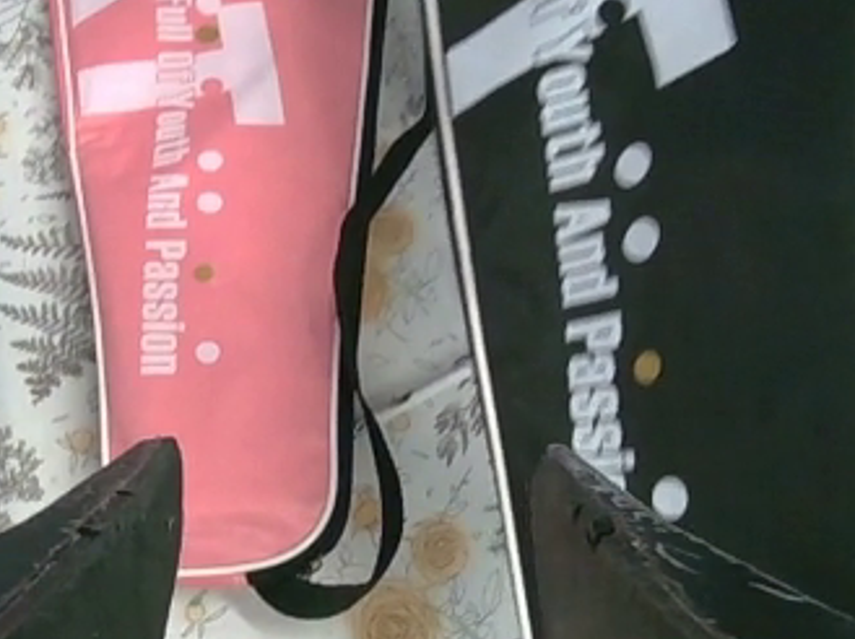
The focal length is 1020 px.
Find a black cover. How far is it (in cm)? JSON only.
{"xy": [674, 144], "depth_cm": 30.0}
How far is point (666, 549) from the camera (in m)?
0.102
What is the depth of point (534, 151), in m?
0.337
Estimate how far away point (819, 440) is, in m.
0.257
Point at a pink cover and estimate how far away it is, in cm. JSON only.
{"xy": [193, 92], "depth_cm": 51.2}
